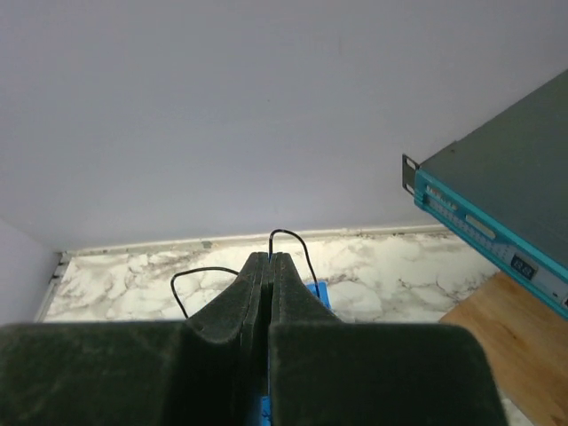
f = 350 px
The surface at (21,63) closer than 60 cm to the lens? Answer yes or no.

Yes.

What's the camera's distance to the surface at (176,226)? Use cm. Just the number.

65

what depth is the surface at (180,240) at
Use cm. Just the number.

68

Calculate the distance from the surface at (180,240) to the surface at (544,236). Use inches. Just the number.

23

